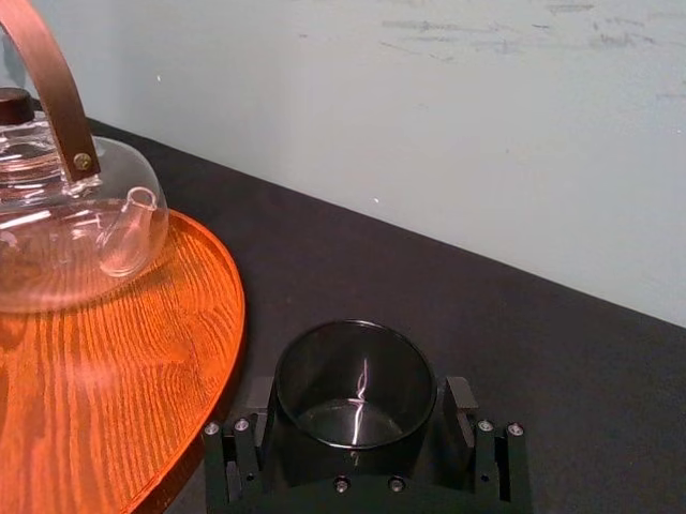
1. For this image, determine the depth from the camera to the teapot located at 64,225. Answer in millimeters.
The depth is 244 millimeters.
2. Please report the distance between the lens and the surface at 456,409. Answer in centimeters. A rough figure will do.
Maybe 16 centimeters.
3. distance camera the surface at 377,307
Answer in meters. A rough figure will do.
It's about 0.30 meters away.
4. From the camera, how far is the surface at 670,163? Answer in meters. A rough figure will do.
0.26 meters from the camera.
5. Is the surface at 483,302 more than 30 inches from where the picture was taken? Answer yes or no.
No.
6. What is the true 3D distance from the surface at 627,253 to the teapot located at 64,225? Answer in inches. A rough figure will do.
About 15 inches.
